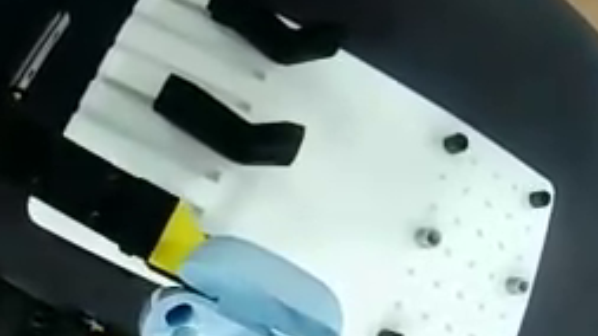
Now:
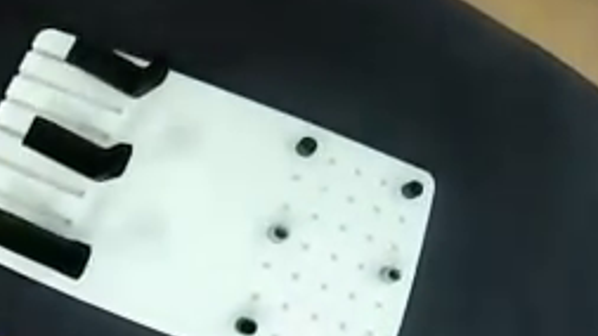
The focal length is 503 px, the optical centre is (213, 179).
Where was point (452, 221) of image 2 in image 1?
[565, 234]
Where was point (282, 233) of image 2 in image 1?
[430, 236]
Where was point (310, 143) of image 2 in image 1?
[461, 140]
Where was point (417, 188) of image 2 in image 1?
[544, 197]
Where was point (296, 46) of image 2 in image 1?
[440, 29]
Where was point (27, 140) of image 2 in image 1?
[156, 104]
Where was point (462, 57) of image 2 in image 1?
[575, 66]
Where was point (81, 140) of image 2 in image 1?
[226, 111]
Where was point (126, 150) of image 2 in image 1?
[296, 131]
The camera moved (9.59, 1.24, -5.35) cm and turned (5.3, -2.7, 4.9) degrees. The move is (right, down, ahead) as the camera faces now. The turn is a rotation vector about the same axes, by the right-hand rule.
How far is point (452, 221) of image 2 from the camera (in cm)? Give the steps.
In image 1: (565, 234)
Lens distortion: too large to triangulate
Depth ≈ 33.0 cm
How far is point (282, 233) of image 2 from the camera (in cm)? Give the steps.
In image 1: (430, 236)
Lens distortion: too large to triangulate
Depth ≈ 30.4 cm
